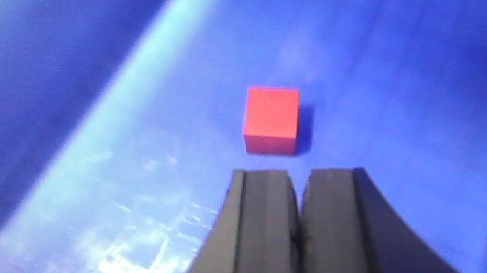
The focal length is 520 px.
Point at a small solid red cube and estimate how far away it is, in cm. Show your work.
Position in the image: (272, 120)
Edge pixels: (269, 152), (273, 88)
Apparent span = √((273 - 269)² + (152 - 88)²) = 64 px
Actual span ≈ 4.5 cm
Distance from the camera = focal length · actual span / apparent span = 520 · 4.5 / 64 = 36.6 cm
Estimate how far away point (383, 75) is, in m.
0.410
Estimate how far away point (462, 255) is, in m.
0.330
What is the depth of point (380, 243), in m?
0.085
